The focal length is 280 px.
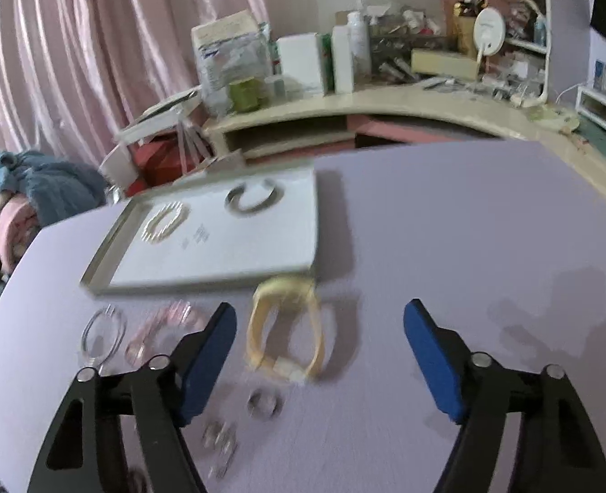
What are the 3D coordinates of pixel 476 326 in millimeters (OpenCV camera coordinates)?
(134, 64, 182)

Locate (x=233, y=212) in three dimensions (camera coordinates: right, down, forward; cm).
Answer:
(-8.8, -4.2, 34.3)

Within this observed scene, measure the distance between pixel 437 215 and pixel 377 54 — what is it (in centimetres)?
76.5

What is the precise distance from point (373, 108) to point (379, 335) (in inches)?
22.65

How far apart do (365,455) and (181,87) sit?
1.12 metres

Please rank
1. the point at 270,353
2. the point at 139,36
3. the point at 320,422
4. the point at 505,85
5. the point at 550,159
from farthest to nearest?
the point at 139,36 → the point at 505,85 → the point at 550,159 → the point at 270,353 → the point at 320,422

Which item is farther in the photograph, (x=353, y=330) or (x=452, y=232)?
(x=452, y=232)

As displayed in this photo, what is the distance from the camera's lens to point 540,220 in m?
0.23

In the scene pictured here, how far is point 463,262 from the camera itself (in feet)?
0.74

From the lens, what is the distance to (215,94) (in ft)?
2.11

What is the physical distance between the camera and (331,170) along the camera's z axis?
0.37 m

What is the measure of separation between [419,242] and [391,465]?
7.82 inches

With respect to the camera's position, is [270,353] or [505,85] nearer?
[270,353]

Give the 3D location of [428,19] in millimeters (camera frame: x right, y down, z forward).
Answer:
(443, -819, 685)

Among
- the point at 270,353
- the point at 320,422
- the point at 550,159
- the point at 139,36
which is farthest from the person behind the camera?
the point at 139,36

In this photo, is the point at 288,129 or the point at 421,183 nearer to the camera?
the point at 421,183

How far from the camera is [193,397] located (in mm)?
71

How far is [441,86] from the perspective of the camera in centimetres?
64.6

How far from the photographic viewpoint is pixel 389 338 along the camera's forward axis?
19.5 cm

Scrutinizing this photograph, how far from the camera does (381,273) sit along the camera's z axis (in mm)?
239

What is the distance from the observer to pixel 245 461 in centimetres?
14.7

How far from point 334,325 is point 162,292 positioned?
6.79 inches

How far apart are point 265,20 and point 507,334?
102.0 centimetres
